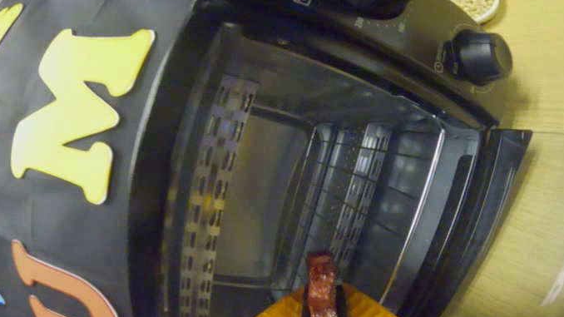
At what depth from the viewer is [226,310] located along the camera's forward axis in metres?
0.234

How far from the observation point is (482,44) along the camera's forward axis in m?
0.094

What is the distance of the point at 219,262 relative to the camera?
303 millimetres

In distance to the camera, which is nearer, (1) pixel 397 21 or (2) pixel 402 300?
(1) pixel 397 21

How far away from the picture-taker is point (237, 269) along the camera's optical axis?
309 millimetres

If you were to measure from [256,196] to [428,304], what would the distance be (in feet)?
0.770

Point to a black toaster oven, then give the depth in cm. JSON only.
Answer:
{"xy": [284, 130], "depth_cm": 31.8}

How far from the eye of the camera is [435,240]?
0.439 feet

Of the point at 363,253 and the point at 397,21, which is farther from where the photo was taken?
the point at 363,253

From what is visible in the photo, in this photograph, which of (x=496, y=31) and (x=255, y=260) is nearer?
(x=496, y=31)

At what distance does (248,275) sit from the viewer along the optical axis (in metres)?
0.312

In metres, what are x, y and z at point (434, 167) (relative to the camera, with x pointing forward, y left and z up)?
(0.149, -0.095, -0.005)

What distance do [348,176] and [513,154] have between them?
147 millimetres

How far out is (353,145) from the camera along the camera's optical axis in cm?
24.7

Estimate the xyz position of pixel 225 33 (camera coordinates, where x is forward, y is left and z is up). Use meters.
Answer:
(0.088, 0.023, 0.054)

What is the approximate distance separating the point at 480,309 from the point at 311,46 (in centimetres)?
20.1

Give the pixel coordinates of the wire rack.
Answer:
(349, 187)

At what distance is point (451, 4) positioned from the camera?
0.098m

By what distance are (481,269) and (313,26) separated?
18.9 centimetres
